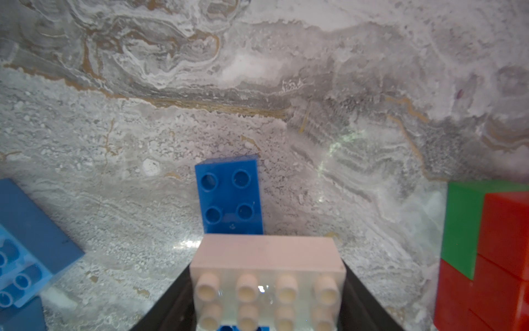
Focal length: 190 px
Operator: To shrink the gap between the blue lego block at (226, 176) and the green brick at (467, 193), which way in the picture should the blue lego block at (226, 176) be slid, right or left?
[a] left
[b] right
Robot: [b]
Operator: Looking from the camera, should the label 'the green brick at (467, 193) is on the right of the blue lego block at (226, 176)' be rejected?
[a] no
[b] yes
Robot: [a]
